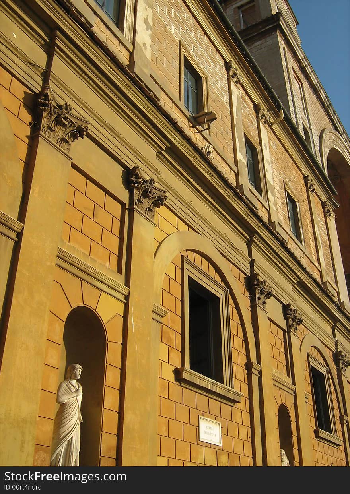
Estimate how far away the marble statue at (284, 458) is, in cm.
1110.9
